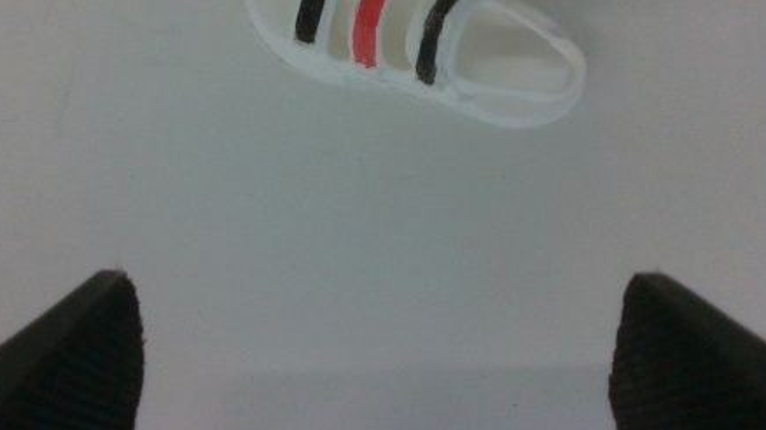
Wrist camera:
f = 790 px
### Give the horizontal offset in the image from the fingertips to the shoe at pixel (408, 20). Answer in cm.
Approximately 1.7 cm to the right.

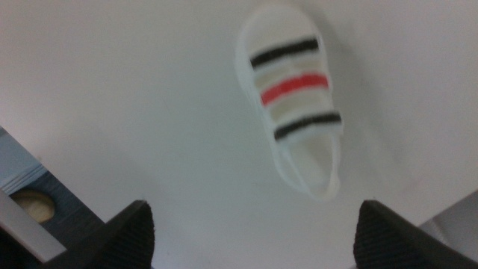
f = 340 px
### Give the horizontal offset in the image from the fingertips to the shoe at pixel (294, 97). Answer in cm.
Approximately 2.5 cm to the right.

